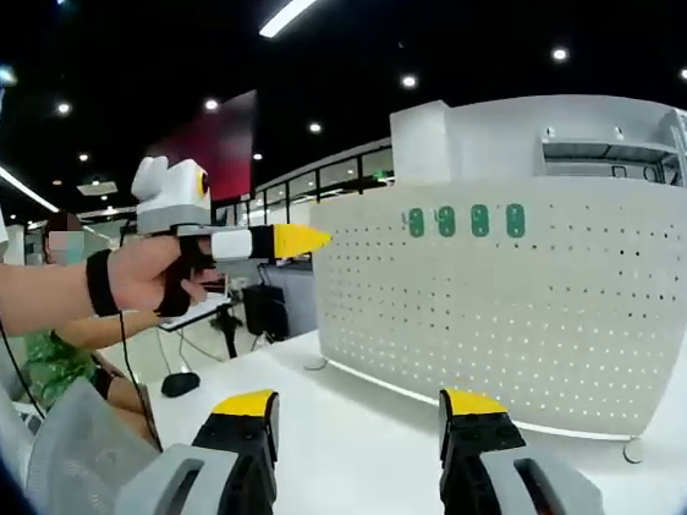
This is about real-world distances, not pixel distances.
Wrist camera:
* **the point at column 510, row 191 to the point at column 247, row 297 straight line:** 9 feet
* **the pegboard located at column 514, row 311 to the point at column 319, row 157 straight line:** 16 feet
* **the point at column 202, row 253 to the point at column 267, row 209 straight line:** 20 feet
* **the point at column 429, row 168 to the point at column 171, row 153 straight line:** 8 feet
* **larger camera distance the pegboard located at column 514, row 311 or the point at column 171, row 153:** the point at column 171, row 153
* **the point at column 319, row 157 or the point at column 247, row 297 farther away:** the point at column 319, row 157
